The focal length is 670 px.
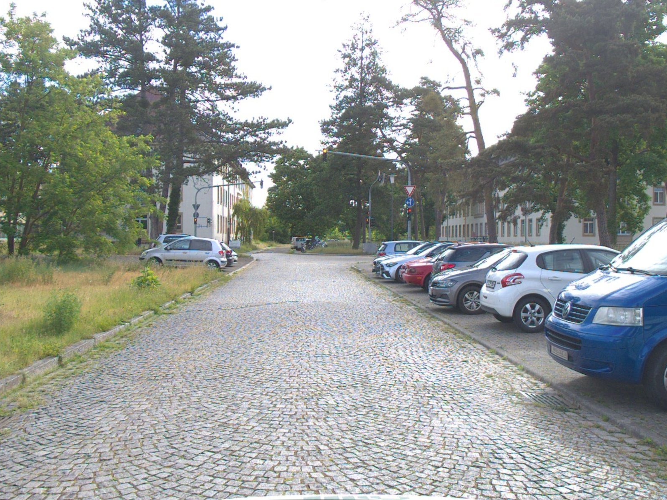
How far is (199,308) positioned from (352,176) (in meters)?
62.9

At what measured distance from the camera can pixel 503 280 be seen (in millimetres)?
12225

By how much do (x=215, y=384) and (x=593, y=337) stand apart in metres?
3.91

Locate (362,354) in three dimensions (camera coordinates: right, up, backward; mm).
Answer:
(380, -1331, -9024)

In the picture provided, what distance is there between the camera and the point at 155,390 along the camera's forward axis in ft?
22.9

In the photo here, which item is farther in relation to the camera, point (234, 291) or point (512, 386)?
point (234, 291)

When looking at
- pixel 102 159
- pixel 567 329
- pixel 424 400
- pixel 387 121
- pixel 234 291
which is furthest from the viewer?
pixel 387 121

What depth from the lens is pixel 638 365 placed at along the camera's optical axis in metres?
6.57

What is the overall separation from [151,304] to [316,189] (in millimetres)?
59077

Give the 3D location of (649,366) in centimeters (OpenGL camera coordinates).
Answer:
(306, -107, -658)

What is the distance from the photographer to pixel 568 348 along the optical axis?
7.17 metres

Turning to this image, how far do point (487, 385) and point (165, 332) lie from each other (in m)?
5.88

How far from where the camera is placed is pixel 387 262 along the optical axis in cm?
2526

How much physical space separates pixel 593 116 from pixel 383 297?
16377mm

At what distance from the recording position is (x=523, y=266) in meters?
12.1

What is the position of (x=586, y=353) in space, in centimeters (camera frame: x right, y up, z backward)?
(259, -101, -695)

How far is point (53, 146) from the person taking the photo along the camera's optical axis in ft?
83.2

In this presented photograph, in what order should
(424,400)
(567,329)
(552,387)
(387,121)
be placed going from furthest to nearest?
(387,121)
(552,387)
(567,329)
(424,400)

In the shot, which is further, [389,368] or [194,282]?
[194,282]

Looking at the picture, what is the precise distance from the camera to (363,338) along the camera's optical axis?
415 inches

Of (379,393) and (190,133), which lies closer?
(379,393)

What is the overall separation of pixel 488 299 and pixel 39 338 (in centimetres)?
776

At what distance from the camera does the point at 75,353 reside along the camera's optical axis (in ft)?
29.9
